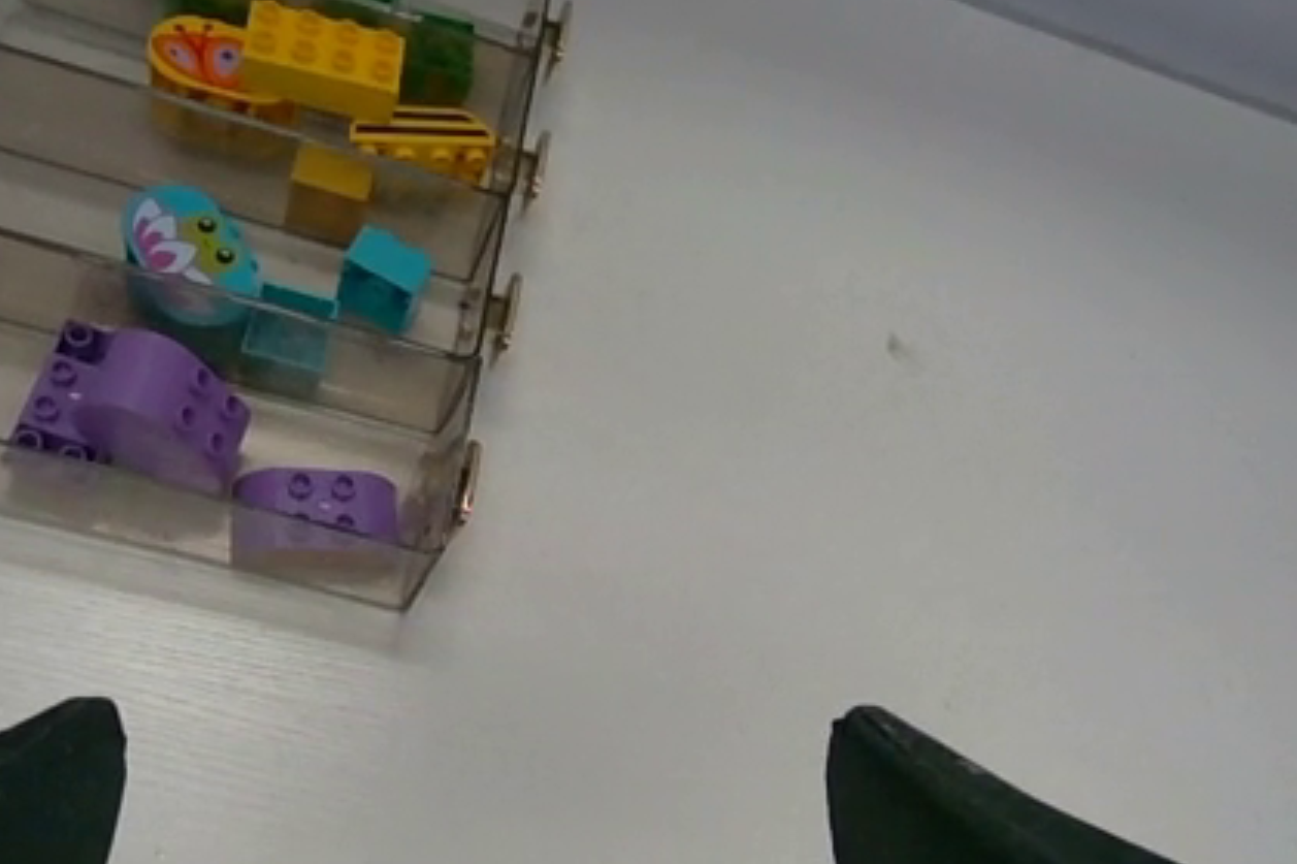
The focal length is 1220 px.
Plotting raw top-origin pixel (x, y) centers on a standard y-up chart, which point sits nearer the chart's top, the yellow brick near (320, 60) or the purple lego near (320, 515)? The purple lego.
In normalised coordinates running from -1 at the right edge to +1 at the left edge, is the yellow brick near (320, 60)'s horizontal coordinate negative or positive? Positive.
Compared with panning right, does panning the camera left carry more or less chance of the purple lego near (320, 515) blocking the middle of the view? More.
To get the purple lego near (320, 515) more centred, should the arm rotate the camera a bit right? No.
